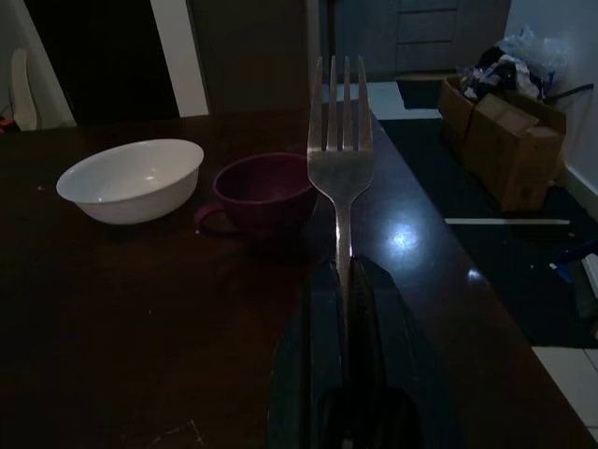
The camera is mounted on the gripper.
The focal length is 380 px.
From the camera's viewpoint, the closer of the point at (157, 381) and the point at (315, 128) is the point at (315, 128).
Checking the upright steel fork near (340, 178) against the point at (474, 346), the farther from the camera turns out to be the point at (474, 346).
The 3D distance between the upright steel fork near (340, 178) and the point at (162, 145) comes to 0.399 metres.
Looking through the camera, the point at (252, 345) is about 0.262 metres away.
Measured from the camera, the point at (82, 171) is 0.425 metres away.
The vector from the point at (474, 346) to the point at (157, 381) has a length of 0.209 metres.
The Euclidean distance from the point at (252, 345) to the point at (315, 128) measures 0.177 metres.
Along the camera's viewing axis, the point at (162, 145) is 0.471 metres out.
